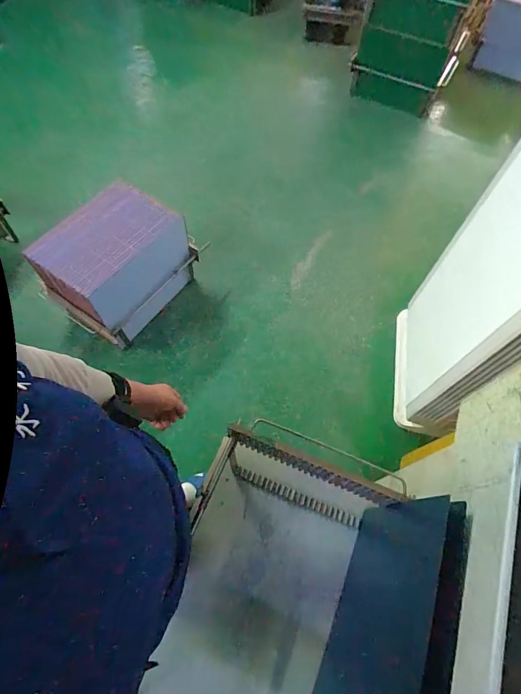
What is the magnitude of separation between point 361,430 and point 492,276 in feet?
2.693

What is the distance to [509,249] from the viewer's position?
140.6 cm

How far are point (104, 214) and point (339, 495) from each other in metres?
1.399

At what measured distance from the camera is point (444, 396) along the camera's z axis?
1.268 metres

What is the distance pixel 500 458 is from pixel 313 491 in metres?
0.504

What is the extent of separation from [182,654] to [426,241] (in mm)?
2021

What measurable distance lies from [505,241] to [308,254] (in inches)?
36.70

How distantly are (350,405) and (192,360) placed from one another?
0.761 metres

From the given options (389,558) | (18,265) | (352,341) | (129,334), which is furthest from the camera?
(18,265)

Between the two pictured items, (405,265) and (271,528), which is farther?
(405,265)

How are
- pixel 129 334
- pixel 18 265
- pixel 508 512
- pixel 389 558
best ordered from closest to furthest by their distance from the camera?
pixel 508 512
pixel 389 558
pixel 129 334
pixel 18 265

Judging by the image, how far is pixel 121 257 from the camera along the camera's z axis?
1523 mm

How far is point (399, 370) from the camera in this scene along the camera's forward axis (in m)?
1.768

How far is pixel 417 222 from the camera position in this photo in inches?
81.68

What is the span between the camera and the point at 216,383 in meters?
1.717

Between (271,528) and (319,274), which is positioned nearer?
(271,528)

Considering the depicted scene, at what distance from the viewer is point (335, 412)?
5.495 feet

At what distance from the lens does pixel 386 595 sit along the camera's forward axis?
0.823 meters

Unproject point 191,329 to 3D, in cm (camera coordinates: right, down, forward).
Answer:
(-34.2, -8.6, 184.5)

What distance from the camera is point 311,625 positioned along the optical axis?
820 millimetres

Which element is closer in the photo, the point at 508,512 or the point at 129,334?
the point at 508,512

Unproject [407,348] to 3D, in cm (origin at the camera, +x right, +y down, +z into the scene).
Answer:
(71.0, 0.7, 180.4)

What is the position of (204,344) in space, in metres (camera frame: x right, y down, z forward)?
(-0.272, -0.012, 1.818)
